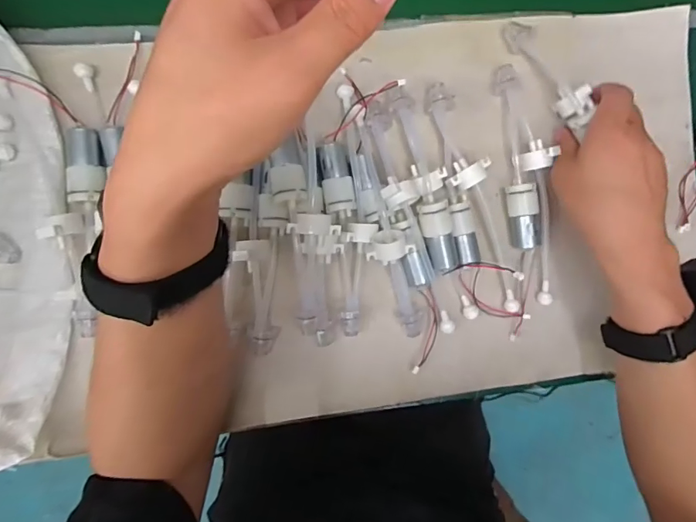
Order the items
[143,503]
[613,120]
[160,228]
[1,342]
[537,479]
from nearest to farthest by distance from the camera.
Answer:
[160,228]
[143,503]
[613,120]
[1,342]
[537,479]

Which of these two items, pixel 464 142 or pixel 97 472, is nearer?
pixel 97 472

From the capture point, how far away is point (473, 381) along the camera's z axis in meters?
0.413

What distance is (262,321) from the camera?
15.32 inches

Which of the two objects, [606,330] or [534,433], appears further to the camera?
[534,433]

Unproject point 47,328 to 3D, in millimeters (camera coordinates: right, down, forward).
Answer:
(-236, 53, 378)

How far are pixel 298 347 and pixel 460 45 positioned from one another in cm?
30.2

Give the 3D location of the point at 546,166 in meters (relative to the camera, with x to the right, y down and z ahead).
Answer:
(0.171, -0.081, 0.383)

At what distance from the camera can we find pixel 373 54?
39.9 cm

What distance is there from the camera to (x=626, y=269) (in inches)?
13.20

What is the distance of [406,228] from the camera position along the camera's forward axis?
37.7 centimetres

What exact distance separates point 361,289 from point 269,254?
8.5 centimetres

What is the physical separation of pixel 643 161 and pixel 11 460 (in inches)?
19.85

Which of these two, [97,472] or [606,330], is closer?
[97,472]

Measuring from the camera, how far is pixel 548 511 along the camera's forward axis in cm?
132.0

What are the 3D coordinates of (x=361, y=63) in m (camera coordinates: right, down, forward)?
(0.012, -0.174, 0.398)

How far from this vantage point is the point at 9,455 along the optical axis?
0.344m

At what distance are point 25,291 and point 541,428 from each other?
1.372 meters

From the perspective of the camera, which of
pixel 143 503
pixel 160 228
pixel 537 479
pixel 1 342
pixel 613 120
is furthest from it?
pixel 537 479

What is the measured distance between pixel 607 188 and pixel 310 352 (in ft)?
0.899

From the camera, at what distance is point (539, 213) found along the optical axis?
399 millimetres

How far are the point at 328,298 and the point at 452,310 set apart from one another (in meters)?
0.112

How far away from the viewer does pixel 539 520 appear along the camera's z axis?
132.5cm
